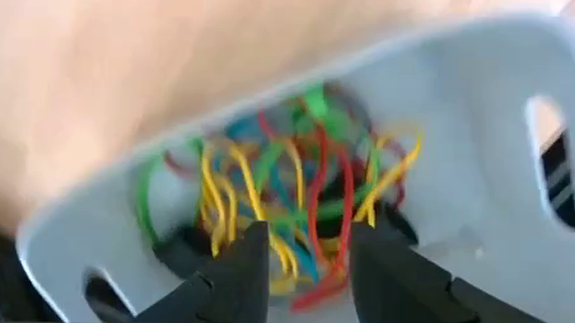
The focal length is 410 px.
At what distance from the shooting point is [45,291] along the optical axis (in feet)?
0.475

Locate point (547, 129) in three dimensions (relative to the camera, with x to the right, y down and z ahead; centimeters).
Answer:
(13.4, -1.7, 22.1)

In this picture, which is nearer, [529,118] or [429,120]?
[529,118]

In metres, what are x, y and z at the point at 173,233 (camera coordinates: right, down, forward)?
(-0.059, 0.037, 0.208)

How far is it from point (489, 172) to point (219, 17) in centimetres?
15.4

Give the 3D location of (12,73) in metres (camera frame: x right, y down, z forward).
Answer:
(-0.134, -0.043, 0.190)

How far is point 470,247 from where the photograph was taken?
22.8 centimetres

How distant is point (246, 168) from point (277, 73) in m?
0.049

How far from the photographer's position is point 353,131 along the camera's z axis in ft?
0.688

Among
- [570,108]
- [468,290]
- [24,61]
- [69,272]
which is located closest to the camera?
[468,290]

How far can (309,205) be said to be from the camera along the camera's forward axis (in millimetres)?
200

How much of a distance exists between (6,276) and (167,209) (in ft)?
0.297

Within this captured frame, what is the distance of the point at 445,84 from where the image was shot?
0.671 feet

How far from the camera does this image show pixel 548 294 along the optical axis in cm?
17.5

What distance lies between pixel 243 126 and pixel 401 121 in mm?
79

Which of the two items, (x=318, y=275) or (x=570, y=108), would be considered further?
(x=318, y=275)

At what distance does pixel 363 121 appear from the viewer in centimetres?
20.9

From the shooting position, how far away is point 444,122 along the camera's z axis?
0.212m

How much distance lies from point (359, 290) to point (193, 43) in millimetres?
142

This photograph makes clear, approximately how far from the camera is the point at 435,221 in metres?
0.235

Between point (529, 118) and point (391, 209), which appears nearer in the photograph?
point (529, 118)

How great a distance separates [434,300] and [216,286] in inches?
1.37

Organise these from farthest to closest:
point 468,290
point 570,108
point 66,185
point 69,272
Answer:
point 66,185 > point 69,272 > point 570,108 > point 468,290
